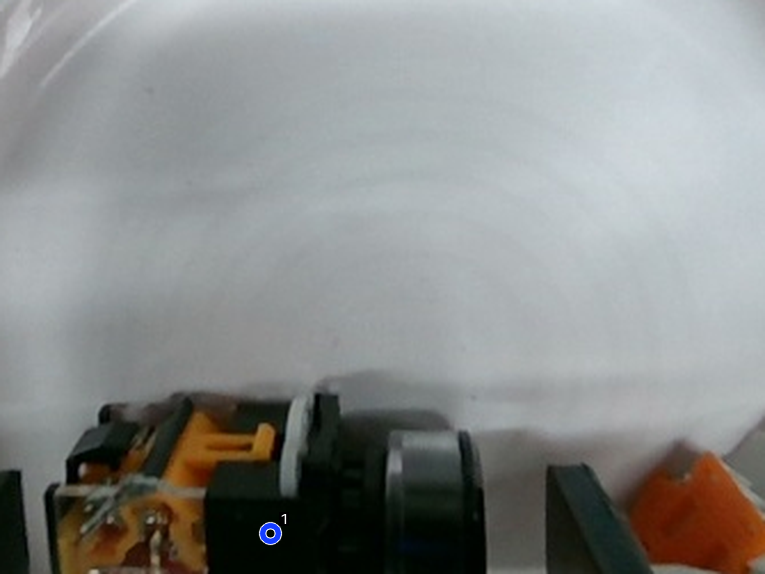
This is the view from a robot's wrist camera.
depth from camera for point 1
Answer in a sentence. The distance from the camera to point 1 comes out to 5.2 inches.
